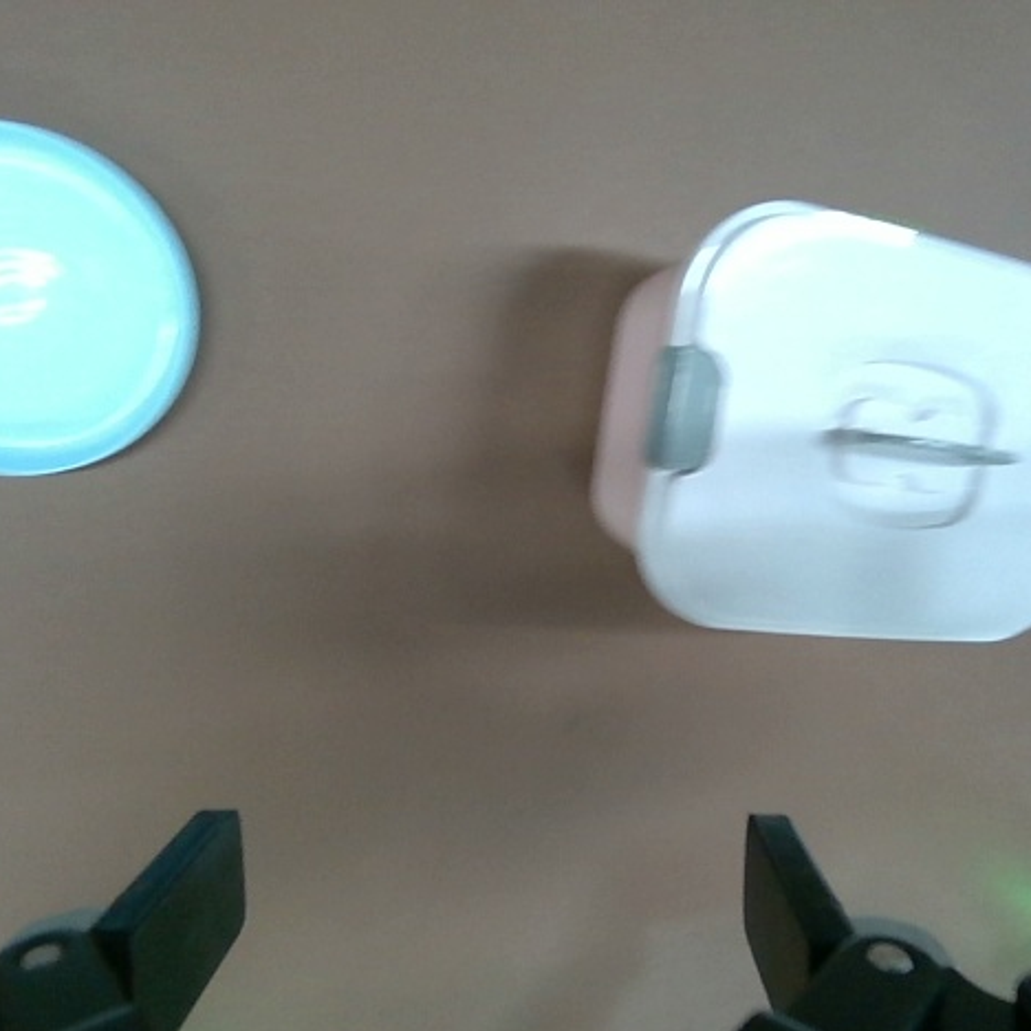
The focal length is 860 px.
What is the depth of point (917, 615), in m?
0.54
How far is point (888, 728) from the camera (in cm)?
74.7
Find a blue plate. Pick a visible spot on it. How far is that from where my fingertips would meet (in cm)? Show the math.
Where the fingertips would meet: at (493, 860), depth: about 16.4 cm
Blue plate: at (18, 291), depth: about 46.7 cm
Forward = object depth - fingertip depth = 46.7 - 16.4 = 30.3 cm
Right of the fingertips: about -28.1 cm
Down from the fingertips: about -19.8 cm
Distance = sqrt(forward^2 + right^2 + down^2) = sqrt(30.3^2 + (-28.1)^2 + (-19.8)^2) = 45.8 cm
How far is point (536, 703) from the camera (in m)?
0.63
